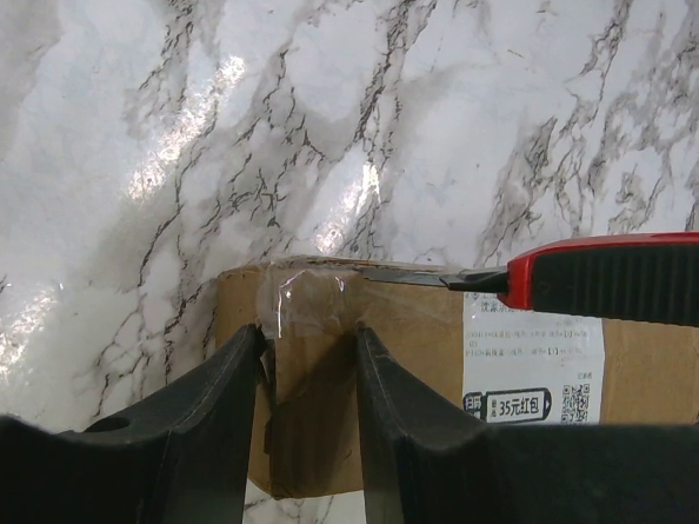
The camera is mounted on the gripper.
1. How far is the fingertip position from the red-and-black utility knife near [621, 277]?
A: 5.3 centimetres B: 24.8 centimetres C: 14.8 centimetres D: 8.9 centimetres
D: 8.9 centimetres
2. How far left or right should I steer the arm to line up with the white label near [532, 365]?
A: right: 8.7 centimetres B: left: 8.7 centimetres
A: right: 8.7 centimetres
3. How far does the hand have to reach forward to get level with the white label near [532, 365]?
0.8 centimetres
